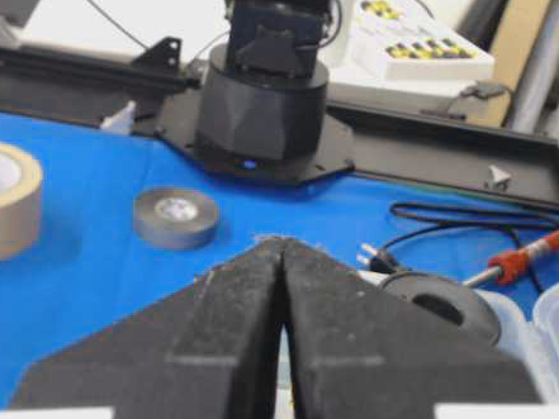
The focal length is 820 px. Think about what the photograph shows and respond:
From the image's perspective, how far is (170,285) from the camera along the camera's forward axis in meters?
0.60

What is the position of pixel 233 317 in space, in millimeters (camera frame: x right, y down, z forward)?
(-6, 14, 106)

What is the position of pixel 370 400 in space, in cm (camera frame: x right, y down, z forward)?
(0.9, 1.9, 8.1)

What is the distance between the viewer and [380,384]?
0.275 feet

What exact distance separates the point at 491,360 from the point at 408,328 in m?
0.01

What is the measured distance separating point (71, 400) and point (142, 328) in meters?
0.02

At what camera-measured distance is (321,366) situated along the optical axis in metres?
0.09

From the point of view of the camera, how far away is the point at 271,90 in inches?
28.74

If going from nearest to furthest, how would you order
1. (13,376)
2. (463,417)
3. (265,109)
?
1. (463,417)
2. (13,376)
3. (265,109)

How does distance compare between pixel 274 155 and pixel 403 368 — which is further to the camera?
pixel 274 155

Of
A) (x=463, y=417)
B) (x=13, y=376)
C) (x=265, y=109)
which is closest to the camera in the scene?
(x=463, y=417)

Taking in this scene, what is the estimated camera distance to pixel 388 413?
0.260 ft

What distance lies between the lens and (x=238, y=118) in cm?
74.6

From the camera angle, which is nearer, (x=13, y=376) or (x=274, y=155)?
(x=13, y=376)

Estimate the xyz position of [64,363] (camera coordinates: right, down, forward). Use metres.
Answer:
(-0.023, 0.017, 0.089)

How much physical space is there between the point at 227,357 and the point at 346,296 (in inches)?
1.06

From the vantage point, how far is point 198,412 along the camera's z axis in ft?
0.26

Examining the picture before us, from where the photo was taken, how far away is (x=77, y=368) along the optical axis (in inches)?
3.44

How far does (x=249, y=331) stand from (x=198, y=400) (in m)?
0.02

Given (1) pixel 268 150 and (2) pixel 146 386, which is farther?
(1) pixel 268 150

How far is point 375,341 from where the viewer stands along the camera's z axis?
9.6 cm
